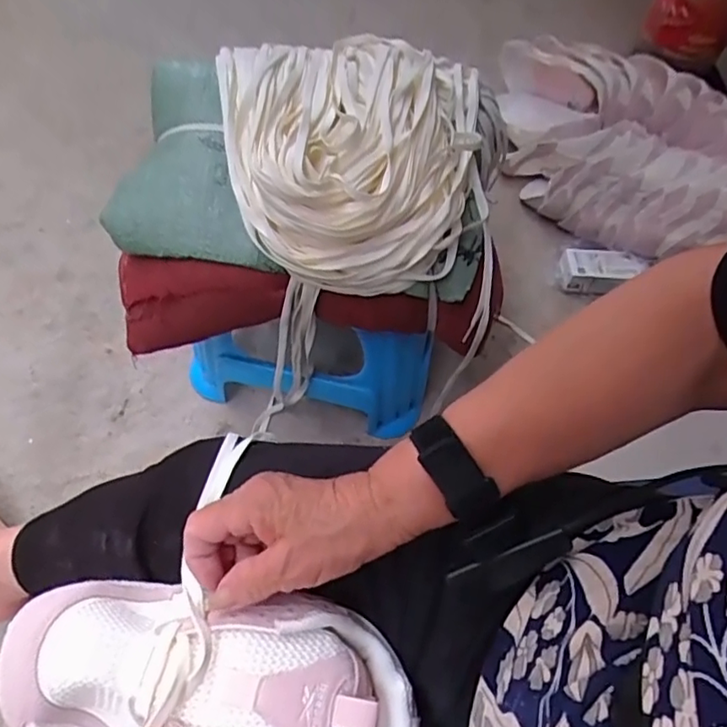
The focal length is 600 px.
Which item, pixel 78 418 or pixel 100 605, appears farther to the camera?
pixel 78 418

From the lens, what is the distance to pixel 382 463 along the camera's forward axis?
322 mm

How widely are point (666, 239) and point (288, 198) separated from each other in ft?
2.171

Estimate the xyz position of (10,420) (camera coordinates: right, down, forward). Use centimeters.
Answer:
(-45.9, 7.4, 77.5)

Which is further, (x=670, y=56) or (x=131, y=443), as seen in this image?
(x=670, y=56)

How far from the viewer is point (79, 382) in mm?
818

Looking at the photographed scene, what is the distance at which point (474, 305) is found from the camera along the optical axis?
1.882 ft

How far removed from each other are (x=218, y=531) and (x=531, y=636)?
17.2 cm

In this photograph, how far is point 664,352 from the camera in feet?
0.931

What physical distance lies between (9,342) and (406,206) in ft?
2.060

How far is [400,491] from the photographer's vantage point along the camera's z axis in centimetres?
30.8

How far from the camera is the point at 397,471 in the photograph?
0.313 metres

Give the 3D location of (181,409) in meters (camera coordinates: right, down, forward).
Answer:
(-0.246, 0.062, 0.804)

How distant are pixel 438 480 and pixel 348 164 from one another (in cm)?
30.6

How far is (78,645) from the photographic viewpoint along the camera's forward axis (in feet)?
1.017

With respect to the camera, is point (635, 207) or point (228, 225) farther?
point (635, 207)

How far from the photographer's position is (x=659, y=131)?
0.996 meters

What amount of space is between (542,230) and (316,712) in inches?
34.27

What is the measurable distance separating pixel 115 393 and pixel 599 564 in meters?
0.681

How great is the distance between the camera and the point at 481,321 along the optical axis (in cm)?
59.1

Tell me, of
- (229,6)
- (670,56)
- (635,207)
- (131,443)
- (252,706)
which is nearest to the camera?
(252,706)

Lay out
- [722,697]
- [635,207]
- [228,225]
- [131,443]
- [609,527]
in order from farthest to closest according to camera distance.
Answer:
[635,207] → [131,443] → [228,225] → [609,527] → [722,697]

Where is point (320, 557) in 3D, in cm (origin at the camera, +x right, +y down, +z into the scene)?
(-2.2, 9.8, 30.2)
